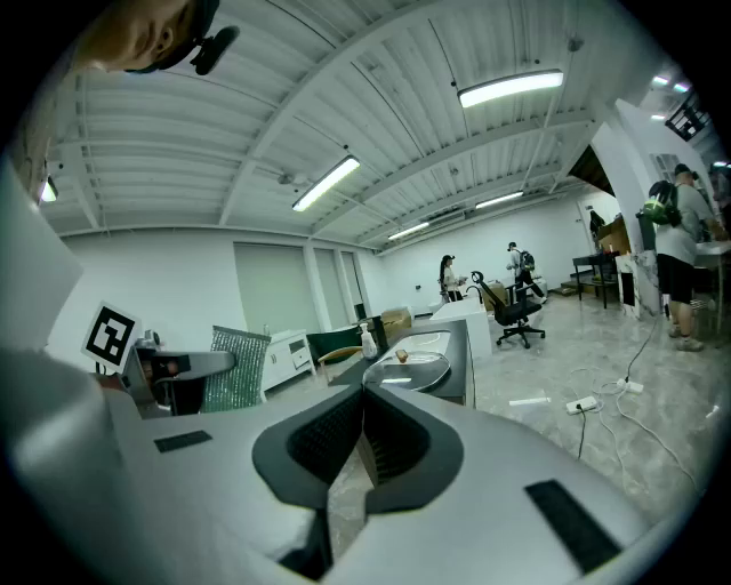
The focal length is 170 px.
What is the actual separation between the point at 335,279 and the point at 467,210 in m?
4.202

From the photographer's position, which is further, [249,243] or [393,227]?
[393,227]

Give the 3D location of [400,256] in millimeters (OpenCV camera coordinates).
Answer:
(1104, -1395, 5364)

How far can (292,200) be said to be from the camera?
2.512 metres

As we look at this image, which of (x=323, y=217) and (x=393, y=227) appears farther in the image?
(x=393, y=227)

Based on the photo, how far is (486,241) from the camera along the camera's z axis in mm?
4137

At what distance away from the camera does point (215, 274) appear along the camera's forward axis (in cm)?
219.6

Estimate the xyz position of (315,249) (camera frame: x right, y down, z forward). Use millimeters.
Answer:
(-1270, -1279, 4180)

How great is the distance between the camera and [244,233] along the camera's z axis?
2688mm

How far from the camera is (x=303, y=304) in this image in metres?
3.629

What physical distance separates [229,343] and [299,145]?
7.655ft

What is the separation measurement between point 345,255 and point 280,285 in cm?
216.8

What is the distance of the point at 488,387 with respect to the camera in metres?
1.320

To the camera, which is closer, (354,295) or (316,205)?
(316,205)

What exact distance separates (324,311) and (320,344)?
0.997m

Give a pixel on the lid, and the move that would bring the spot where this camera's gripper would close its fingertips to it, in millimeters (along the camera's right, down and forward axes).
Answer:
(407, 366), offset (158, 189, 492)

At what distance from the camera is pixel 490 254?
162.88 inches

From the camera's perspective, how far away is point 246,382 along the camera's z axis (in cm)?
19.6
